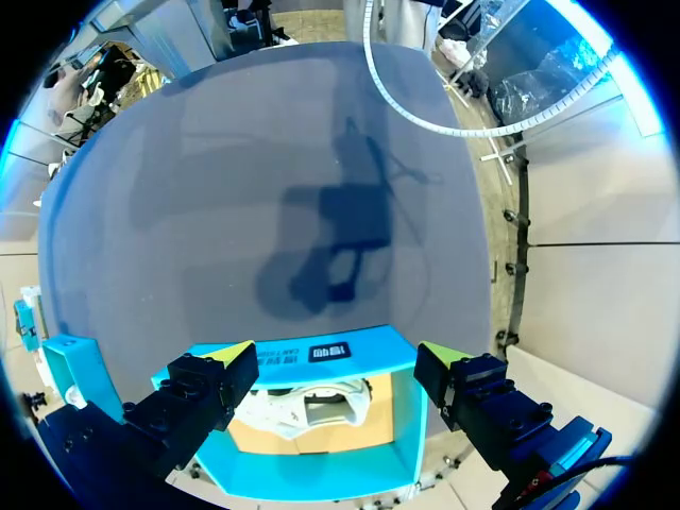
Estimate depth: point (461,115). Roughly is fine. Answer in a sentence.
From the look of it, point (461,115) is 120 cm from the camera.
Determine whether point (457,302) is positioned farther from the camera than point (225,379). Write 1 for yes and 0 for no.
1
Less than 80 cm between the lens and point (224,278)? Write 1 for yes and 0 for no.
1
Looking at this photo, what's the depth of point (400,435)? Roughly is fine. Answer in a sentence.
The camera's distance to point (400,435) comes out to 33 cm.
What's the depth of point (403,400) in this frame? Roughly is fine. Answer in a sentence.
Point (403,400) appears at a camera distance of 31 cm.
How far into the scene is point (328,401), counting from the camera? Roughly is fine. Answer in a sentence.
The camera's distance to point (328,401) comes out to 31 cm.
